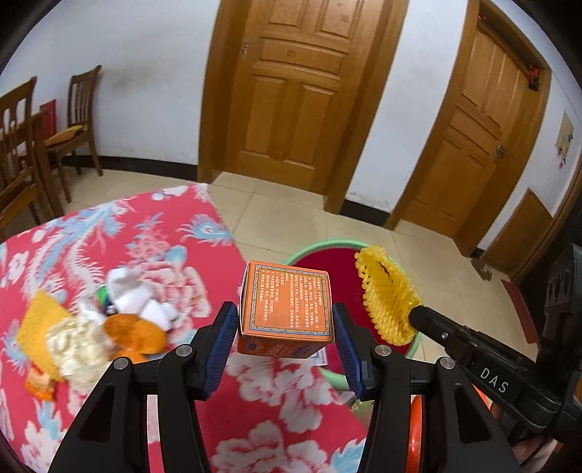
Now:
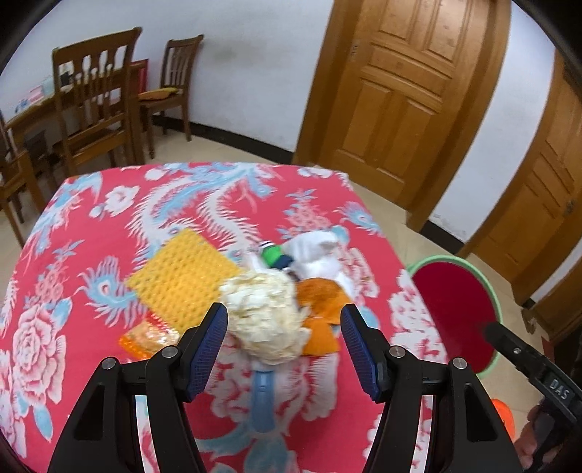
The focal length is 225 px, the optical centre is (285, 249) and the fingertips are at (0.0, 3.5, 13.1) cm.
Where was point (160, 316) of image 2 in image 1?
[36, 362]
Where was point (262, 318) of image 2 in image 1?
[69, 356]
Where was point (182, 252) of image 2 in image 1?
[39, 309]
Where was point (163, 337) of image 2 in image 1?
[41, 378]
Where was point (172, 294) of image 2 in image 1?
[37, 344]
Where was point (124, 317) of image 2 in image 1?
[26, 366]
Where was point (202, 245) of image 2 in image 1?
[48, 300]
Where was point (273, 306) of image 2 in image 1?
[75, 346]
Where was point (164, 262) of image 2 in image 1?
[31, 320]
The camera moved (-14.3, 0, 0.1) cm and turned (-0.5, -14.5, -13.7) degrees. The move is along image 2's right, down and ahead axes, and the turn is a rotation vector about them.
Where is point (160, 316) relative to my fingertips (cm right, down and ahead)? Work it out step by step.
In image 1: (36, 362)
Lens distortion: too large to triangulate
Depth by eye ≈ 14.7 cm
Right of the camera ≈ -9.6 cm
Down from the camera ≈ 5.2 cm
Offset = (right, down, depth) - fingertips = (-9.6, 5.2, 14.7) - (0.0, 3.5, 13.1) = (-9.6, 1.7, 1.6) cm
Would closing now pinch that exact spot? no
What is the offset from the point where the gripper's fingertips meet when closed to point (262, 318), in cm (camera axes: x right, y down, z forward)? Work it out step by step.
In image 1: (69, 356)
Lens distortion: too large to triangulate
Depth by eye ≈ 13.4 cm
Right of the camera ≈ -1.5 cm
Down from the camera ≈ 4.3 cm
Offset = (right, down, depth) - fingertips = (-1.5, 4.3, 13.4) - (0.0, 3.5, 13.1) = (-1.5, 0.8, 0.3) cm
Would closing now pinch that exact spot? yes
